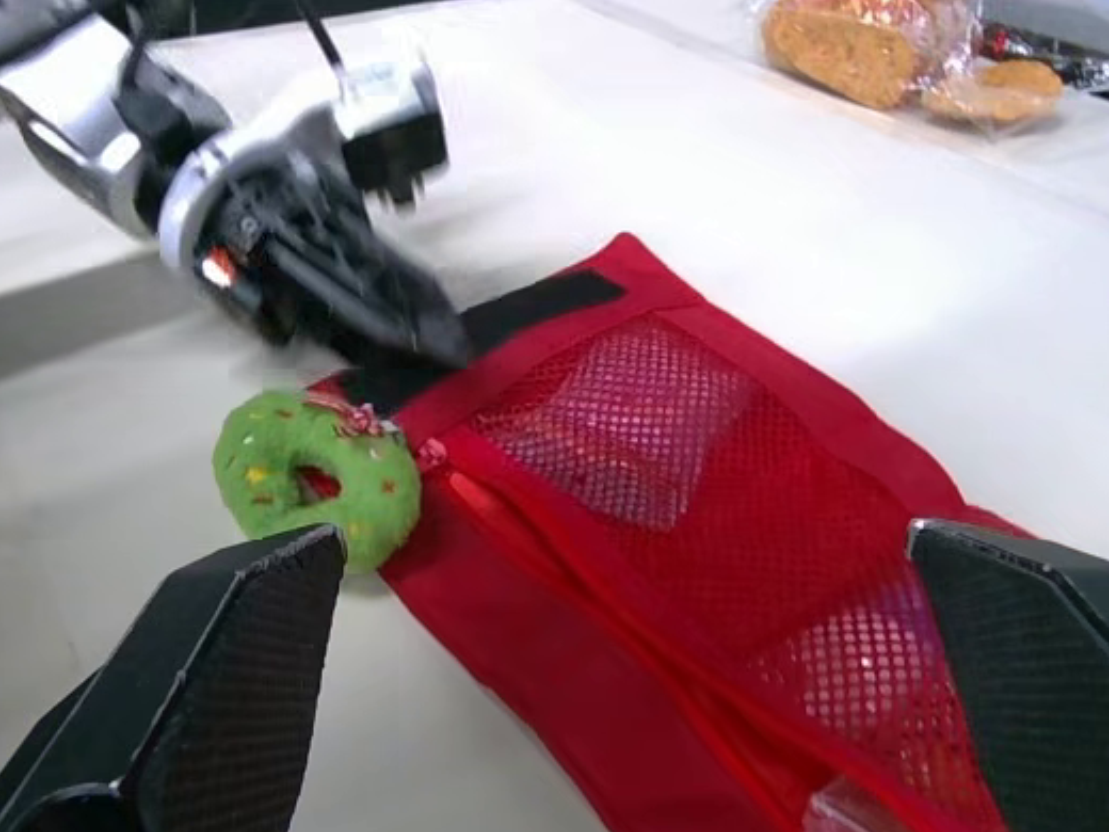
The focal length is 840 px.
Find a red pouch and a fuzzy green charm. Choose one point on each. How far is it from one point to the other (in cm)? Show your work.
Red pouch: pixel (655, 549), depth ≈ 26.0 cm
Fuzzy green charm: pixel (301, 461), depth ≈ 26.7 cm
Gap in the image plane ≈ 11.6 cm
Depth gap = 26.7 − 26.0 = 0.7 cm
Distance = √(gap in the image plane² + depth gap²) = √(11.6² + 0.7²) = 11.6 cm
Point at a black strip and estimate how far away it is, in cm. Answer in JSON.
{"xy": [387, 378], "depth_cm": 31.1}
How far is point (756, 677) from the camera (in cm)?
22.9
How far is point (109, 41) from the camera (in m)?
0.295
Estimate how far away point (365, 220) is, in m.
0.299
